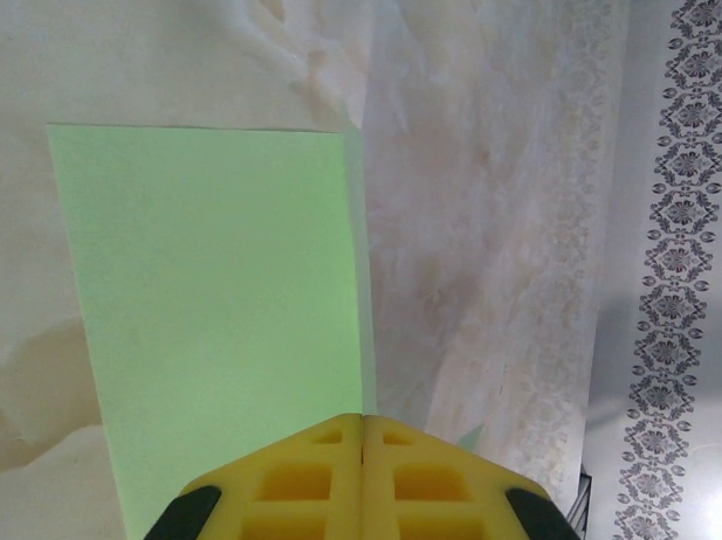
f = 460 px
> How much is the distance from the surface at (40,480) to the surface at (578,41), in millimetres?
It comes to 437 mm.
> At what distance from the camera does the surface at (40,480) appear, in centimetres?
It's roughly 9.1 cm from the lens.
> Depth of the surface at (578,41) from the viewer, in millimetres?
It's roughly 374 mm from the lens.
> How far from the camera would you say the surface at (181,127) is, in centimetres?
It's about 10.8 cm away.
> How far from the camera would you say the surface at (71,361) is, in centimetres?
9.4 cm from the camera.
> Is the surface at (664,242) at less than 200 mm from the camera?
no
